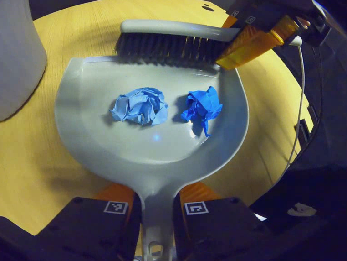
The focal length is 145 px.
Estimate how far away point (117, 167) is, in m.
0.127
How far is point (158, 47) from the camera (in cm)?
15.5
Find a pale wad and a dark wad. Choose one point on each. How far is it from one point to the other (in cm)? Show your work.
Pale wad: pixel (139, 106), depth ≈ 15.0 cm
Dark wad: pixel (201, 105), depth ≈ 14.9 cm
Difference across the image ≈ 6.6 cm
Depth difference = 15.0 − 14.9 = 0.1 cm
Distance = √(difference across the image² + depth difference²) = √(6.6² + 0.1²) = 6.6 cm
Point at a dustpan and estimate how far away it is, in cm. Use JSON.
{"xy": [151, 144], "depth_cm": 15.0}
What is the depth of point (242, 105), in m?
0.140
